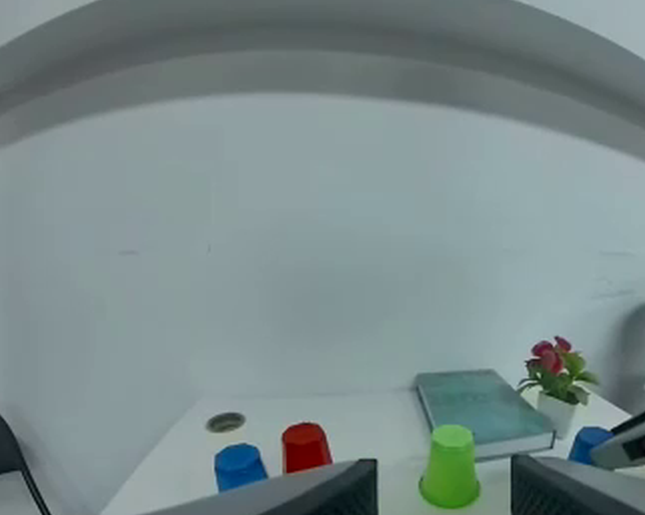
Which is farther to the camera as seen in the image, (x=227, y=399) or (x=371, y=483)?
(x=227, y=399)

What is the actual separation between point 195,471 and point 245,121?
56.5 cm

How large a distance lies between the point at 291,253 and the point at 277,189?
117 mm

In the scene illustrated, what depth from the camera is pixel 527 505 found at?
0.056 m

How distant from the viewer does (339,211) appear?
565mm

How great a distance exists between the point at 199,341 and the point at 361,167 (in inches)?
17.43

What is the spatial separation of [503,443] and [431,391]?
0.177 metres

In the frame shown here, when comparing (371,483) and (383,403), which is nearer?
(371,483)

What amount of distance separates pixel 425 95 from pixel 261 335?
21.64 inches

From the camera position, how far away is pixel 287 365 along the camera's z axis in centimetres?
57.9

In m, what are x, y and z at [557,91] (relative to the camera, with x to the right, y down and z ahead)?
(0.479, -0.409, 0.516)

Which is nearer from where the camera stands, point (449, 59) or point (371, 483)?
point (371, 483)

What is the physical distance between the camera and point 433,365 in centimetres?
54.8

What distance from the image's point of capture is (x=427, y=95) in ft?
1.796

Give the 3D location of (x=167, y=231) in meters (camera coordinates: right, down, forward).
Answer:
(-0.293, -0.054, 0.600)

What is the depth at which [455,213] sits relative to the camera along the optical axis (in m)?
0.543

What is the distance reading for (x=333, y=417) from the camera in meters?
0.480

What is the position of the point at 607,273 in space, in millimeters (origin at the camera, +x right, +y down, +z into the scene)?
(653, 10, 500)

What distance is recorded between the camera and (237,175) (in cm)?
58.5

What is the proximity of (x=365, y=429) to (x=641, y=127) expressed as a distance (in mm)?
983

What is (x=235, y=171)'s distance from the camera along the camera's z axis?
0.585 meters
